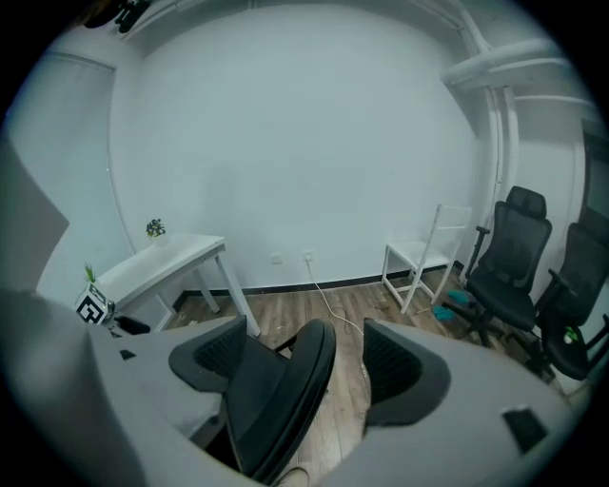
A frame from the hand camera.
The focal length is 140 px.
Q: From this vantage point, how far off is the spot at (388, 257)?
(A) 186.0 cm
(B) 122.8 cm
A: (B) 122.8 cm
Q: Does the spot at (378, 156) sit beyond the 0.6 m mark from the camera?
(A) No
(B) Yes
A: (B) Yes
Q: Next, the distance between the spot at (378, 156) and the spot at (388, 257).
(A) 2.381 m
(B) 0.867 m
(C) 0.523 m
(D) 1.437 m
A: (B) 0.867 m
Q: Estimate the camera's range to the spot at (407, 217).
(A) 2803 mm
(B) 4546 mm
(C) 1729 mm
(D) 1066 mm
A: (D) 1066 mm
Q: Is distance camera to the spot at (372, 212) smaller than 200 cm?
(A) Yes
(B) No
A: (A) Yes
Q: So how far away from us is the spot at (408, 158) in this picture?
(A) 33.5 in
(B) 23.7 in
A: (A) 33.5 in
